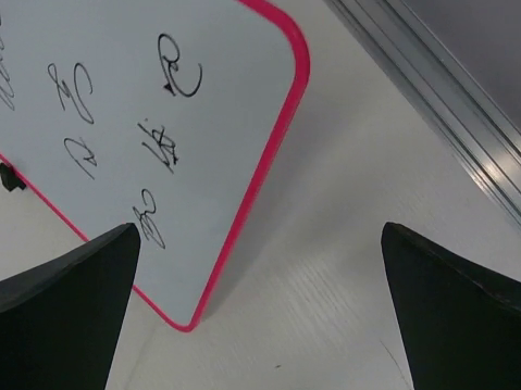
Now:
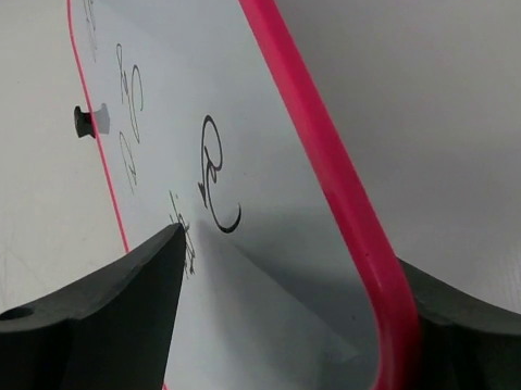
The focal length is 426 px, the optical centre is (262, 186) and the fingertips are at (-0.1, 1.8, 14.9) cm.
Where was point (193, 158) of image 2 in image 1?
[154, 73]
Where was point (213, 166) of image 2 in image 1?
[173, 61]
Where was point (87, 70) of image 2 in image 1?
[1, 129]
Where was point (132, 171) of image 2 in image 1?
[87, 158]
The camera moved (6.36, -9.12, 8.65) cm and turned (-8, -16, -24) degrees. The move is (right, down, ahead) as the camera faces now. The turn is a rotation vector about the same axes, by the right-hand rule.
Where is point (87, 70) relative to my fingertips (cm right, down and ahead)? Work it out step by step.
Same point in image 1: (1, 129)
Lens distortion: small
Without the rotation = (1, 129) rotated by (8, 16, 24) degrees = (186, 6)
Shift in x = 186 - 87 = 99 px
Pixels from centre = 186 - 262 = -76 px
Depth = (focal length * move right - pixels from centre * move ahead) / shift = (426 * 6.36 - (-76) * 8.65) / 99 = (2709.36 - (-657.4)) / 99 = 3366.76 / 99 = 34.0 cm
Right of the camera ≈ -14.1 cm
Down from the camera ≈ -9.4 cm
From the fingertips = (right, down, depth) - fingertips = (-14.1, -9.4, 34.0) - (-0.1, 1.8, 14.9) = (-14.0, -11.2, 19.1) cm
Would closing now pinch that exact spot? no
